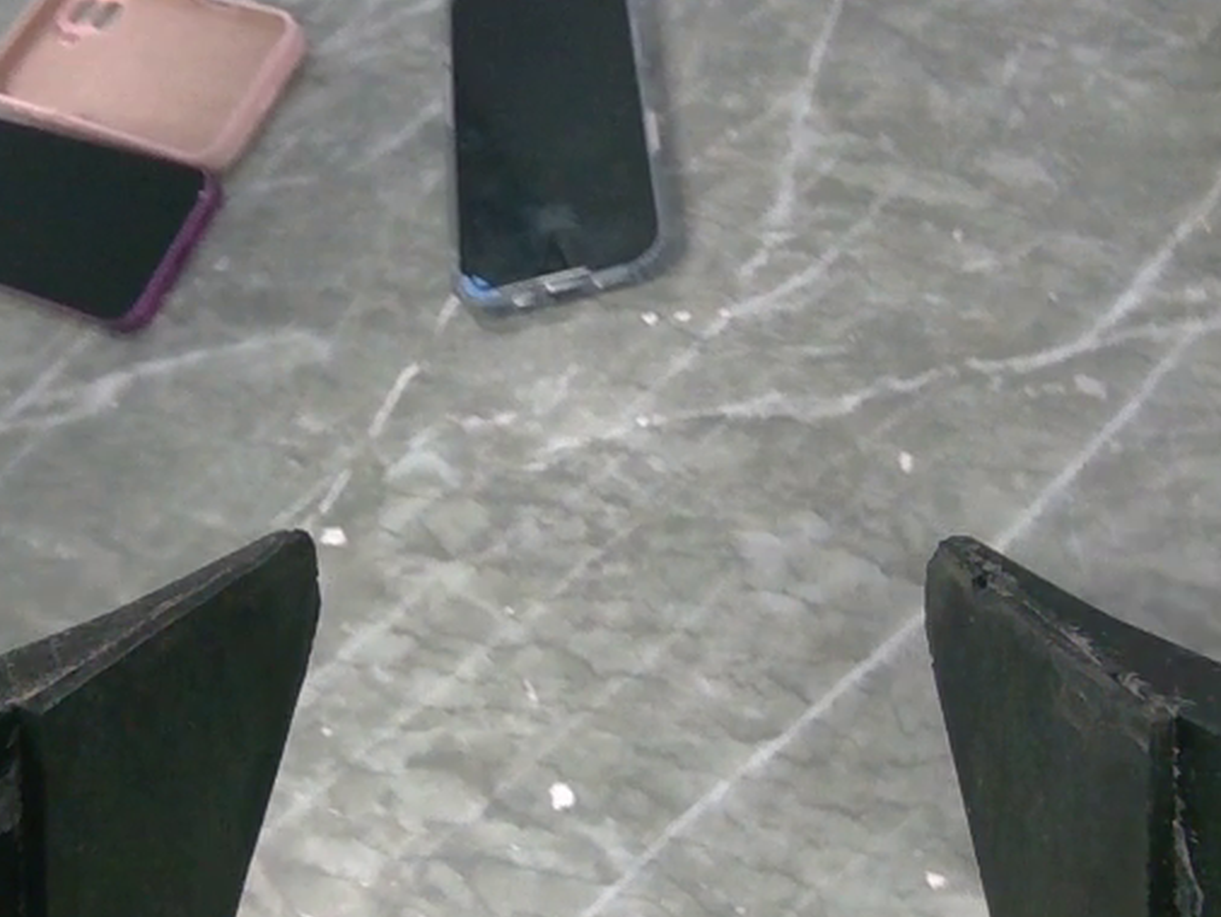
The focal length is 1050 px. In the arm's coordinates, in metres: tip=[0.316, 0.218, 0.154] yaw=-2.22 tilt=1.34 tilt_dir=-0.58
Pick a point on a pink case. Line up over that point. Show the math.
Pink case: at (138, 66)
Where the gripper would land: (788, 732)
Offset right in the image ≈ -0.263 m
Offset up in the image ≈ 0.285 m
Image right, in the arm's axes = (cos(yaw), sin(yaw)) = (cos(-2.22), sin(-2.22)) = (-0.605, -0.797)
Image up, in the arm's axes = (-sin(yaw), cos(yaw)) = (0.797, -0.605)
Move = offset right × image right + offset up × image up = -0.263 × (-0.605, -0.797) + 0.285 × (0.797, -0.605) = (0.386, 0.037) m
Goal = tip + move = (0.316, 0.218) + (0.386, 0.037) = (0.702, 0.255) m
Length of the move = √(0.386² + 0.037²) = 0.388 m
Lined up already (within 0.02 m)? 0.388 ≥ 0.02, so no
